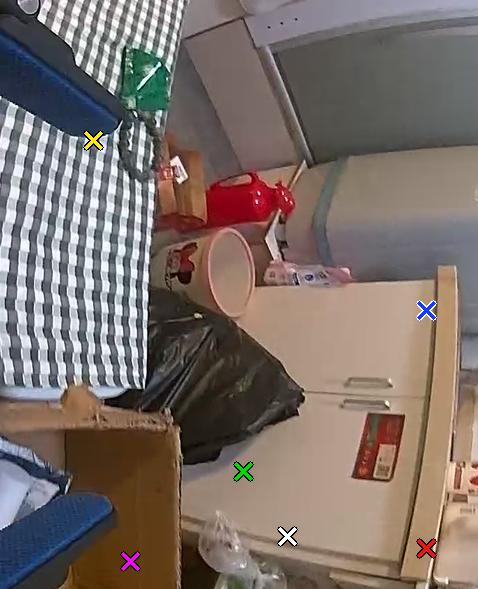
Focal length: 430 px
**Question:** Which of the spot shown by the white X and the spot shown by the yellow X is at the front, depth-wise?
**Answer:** The spot shown by the yellow X.

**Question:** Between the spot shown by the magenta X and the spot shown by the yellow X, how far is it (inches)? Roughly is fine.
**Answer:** 16 inches.

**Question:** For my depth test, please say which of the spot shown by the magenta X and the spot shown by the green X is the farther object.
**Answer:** The spot shown by the green X.

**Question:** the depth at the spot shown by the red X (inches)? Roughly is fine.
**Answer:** 22 inches.

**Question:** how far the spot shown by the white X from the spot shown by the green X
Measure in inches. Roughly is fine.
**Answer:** 7 inches.

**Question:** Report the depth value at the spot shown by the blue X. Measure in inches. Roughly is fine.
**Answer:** 37 inches.

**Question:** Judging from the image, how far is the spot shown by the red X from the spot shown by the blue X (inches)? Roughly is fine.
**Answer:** 22 inches.

